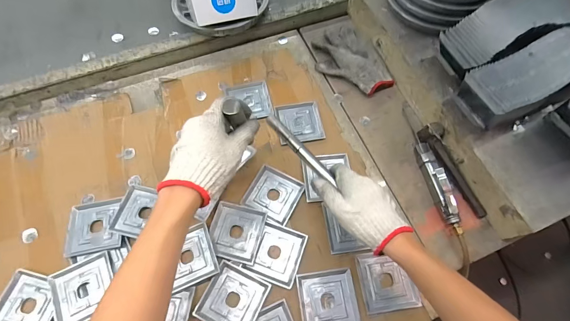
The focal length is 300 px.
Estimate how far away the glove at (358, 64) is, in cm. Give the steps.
Edges: (325, 30), (379, 90)
Real size ~ 18.2 cm
Size in the image = sqrt((379 - 325)**2 + (90 - 30)**2) = 81 px
Distance from the camera = focal length * real size / size in the image = 300 * 18.2 / 81 = 67.4 cm
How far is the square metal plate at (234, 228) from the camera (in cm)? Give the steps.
Edges: (243, 205), (227, 259)
Real size ~ 9.6 cm
Size in the image = sqrt((243 - 227)**2 + (259 - 205)**2) = 56 px
Distance from the camera = focal length * real size / size in the image = 300 * 9.6 / 56 = 51.4 cm
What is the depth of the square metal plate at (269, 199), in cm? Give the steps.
Edges: (251, 183), (295, 207)
Real size ~ 9.2 cm
Size in the image = sqrt((295 - 251)**2 + (207 - 183)**2) = 50 px
Distance from the camera = focal length * real size / size in the image = 300 * 9.2 / 50 = 55.2 cm
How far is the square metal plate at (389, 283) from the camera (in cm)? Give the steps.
Edges: (370, 252), (383, 313)
Real size ~ 10.0 cm
Size in the image = sqrt((383 - 370)**2 + (313 - 252)**2) = 62 px
Distance from the camera = focal length * real size / size in the image = 300 * 10.0 / 62 = 48.4 cm
